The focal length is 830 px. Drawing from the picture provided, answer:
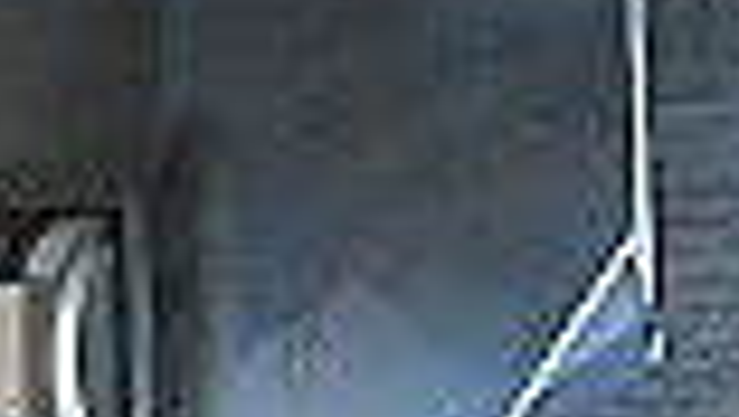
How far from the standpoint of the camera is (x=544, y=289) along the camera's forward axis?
39.0cm

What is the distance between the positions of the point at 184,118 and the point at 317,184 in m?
0.08

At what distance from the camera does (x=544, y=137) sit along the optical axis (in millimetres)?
399

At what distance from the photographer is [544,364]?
0.39 meters

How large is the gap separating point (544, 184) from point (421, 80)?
0.247ft

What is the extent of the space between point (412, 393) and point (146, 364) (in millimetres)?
125

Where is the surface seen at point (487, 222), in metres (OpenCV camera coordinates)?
(0.052, 0.007, 0.398)

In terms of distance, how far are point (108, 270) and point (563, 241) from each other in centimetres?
20.7

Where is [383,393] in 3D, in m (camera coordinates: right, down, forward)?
(0.006, 0.087, 0.393)

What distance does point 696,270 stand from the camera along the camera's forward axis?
2.169 feet

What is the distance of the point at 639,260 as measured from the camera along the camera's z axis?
38.8 cm

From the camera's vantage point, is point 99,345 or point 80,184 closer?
point 99,345

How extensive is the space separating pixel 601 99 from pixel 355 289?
5.49 inches

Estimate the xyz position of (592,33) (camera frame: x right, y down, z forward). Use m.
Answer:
(0.098, -0.079, 0.402)

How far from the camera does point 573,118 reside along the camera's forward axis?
0.40m

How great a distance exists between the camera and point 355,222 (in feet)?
1.33

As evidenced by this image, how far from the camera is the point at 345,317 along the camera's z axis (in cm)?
40.1

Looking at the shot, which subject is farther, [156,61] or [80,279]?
[156,61]

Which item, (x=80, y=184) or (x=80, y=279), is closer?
(x=80, y=279)

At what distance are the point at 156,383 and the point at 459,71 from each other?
0.21m

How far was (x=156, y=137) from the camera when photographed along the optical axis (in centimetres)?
42.9
